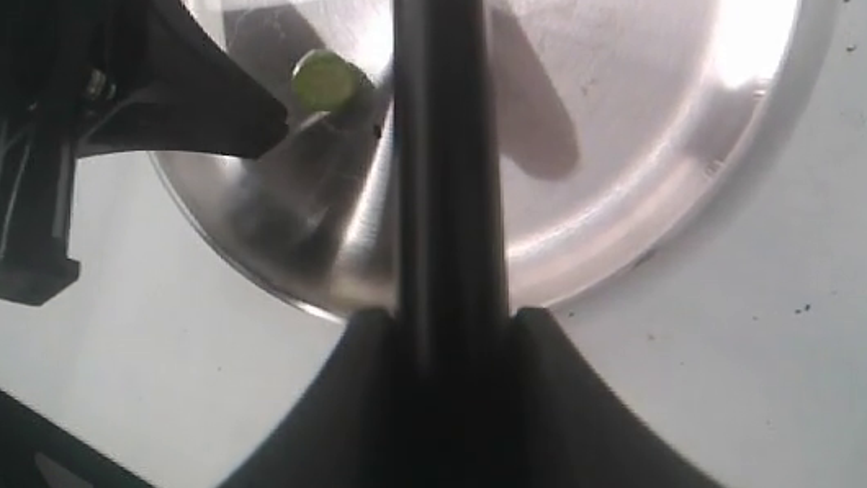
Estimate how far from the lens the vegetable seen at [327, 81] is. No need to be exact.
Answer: 31 cm.
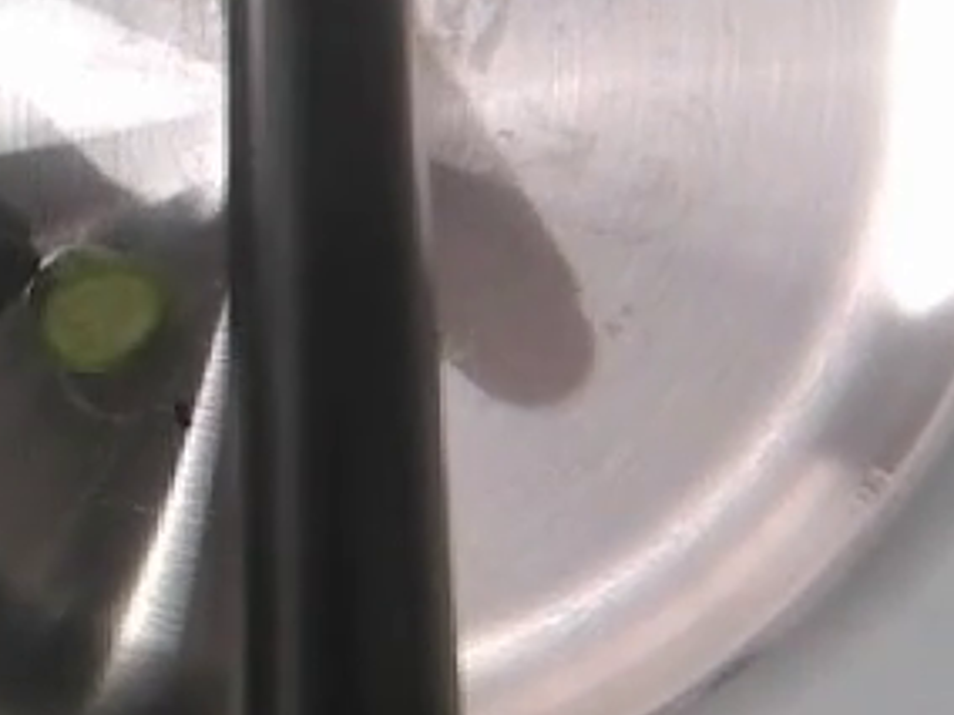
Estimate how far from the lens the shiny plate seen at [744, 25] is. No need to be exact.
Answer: 28 cm.
